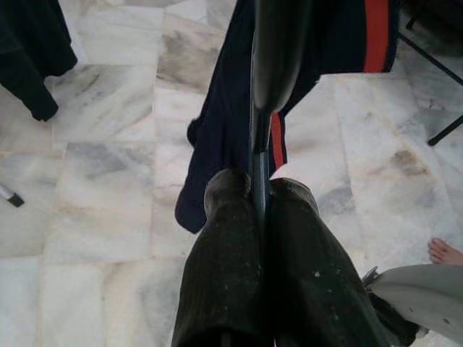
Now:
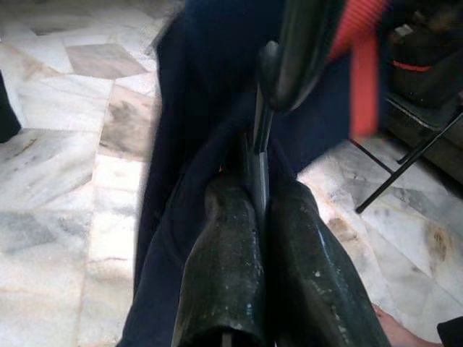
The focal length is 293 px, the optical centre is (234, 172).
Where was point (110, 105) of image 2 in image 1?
[163, 35]
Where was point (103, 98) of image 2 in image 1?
[156, 29]
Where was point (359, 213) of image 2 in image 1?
[431, 146]
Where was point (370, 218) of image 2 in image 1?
[444, 151]
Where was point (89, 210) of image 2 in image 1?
[152, 141]
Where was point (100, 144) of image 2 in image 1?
[157, 76]
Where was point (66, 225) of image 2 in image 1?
[134, 155]
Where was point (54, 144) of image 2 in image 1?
[115, 79]
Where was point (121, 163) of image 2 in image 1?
[178, 95]
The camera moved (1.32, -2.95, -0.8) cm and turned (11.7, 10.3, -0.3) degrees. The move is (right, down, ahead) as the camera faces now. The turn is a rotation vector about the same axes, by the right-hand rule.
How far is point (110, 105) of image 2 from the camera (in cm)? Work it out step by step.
In image 1: (163, 35)
Lens distortion: small
Corrected for the turn = (163, 35) rotated by (-11.7, -10.3, 0.3) degrees = (112, 96)
Shift in y = 96 - 105 = -9 px, too small to triangulate
Depth by eye ≈ 111.3 cm
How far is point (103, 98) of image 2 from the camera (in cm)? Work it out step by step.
In image 1: (156, 29)
Lens distortion: small
Corrected for the turn = (156, 29) rotated by (-11.7, -10.3, 0.3) degrees = (105, 90)
Shift in y = 90 - 98 = -8 px, too small to triangulate
Depth by eye ≈ 112.4 cm
